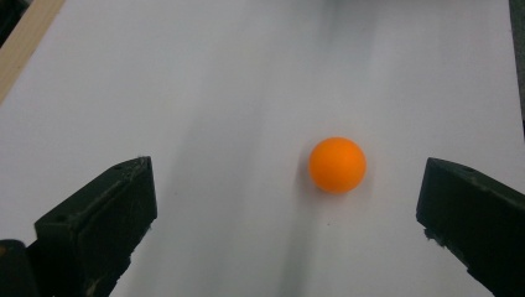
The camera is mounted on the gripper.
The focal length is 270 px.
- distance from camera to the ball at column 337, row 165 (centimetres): 18.1
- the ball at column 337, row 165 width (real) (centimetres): 4.1
